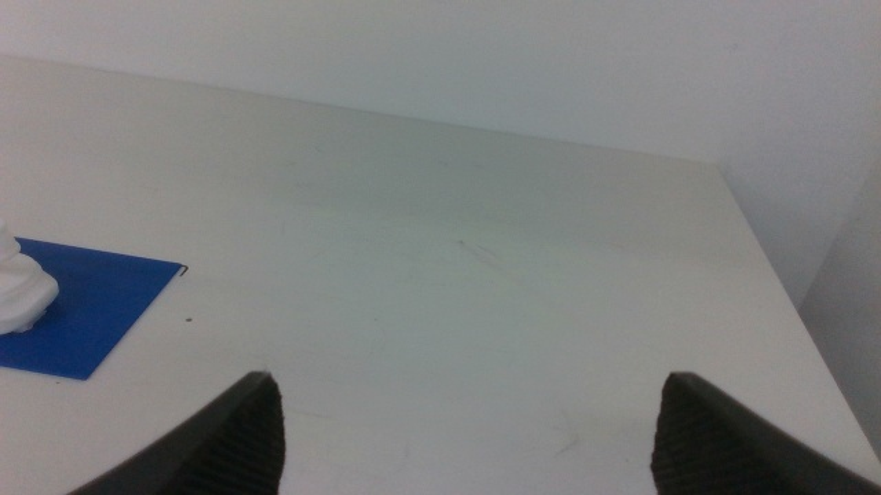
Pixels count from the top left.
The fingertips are 0.154 m off the table.
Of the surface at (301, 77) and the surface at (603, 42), the surface at (301, 77) is lower.
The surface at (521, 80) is 0.055 m above the table.
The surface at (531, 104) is 0.032 m above the table.
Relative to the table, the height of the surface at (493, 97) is 0.033 m.
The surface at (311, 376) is 0.000 m above the table.
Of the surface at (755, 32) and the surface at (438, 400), the surface at (755, 32) is higher.
